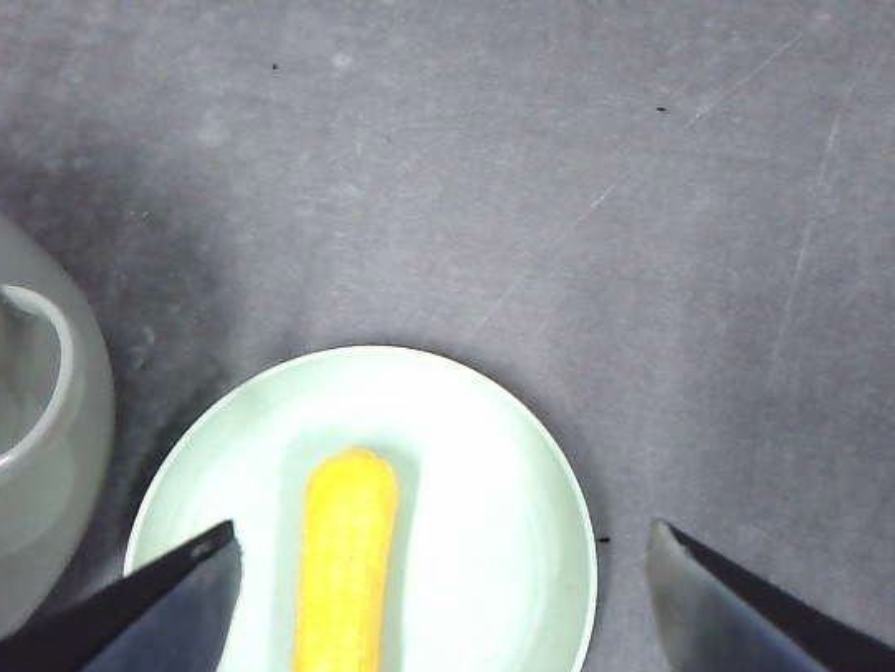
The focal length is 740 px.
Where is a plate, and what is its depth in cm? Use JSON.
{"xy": [492, 570], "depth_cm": 33.5}
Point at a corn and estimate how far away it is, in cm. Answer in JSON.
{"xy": [353, 495], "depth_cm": 31.2}
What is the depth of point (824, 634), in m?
0.09
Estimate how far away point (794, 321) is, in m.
0.37
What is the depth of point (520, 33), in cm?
44.8
